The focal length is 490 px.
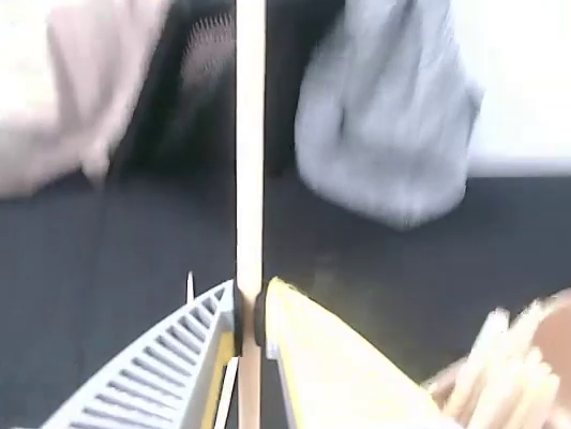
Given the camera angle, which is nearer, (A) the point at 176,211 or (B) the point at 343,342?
(B) the point at 343,342

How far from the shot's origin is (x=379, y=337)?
1.260ft

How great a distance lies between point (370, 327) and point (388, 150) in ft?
0.531

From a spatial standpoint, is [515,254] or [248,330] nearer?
[248,330]

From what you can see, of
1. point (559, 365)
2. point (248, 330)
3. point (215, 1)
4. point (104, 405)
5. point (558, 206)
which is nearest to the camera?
point (104, 405)

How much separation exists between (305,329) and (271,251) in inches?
12.55

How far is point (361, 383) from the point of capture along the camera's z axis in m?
0.090

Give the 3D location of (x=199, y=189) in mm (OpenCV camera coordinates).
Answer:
(-84, -25, 471)

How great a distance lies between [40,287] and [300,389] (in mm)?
362

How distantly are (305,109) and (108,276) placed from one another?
0.738ft

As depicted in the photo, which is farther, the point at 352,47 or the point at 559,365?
the point at 352,47

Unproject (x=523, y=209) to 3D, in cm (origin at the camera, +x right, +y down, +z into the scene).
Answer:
(23.1, -0.5, 48.3)

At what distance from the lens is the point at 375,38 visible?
1.300 feet

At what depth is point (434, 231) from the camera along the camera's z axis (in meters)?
0.457

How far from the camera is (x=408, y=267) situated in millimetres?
429

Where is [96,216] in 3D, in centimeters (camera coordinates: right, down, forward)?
(-17.2, 0.1, 44.0)

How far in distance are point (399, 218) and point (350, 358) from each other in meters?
0.380

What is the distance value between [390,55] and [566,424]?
0.956 ft

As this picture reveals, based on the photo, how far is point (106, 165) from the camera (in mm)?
481

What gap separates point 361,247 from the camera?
1.442ft

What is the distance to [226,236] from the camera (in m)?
0.436

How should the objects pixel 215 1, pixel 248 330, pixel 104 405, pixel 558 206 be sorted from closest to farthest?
pixel 104 405 < pixel 248 330 < pixel 215 1 < pixel 558 206

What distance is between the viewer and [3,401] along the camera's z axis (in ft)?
1.087
